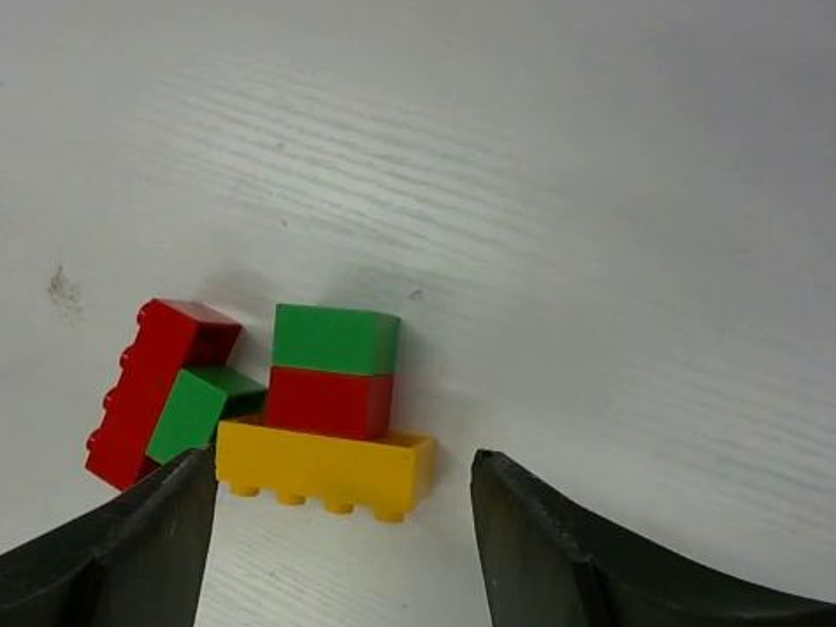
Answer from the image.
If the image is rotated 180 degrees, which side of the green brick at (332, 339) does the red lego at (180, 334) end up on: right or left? right
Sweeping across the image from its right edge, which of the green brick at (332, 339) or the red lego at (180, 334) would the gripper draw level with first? the green brick
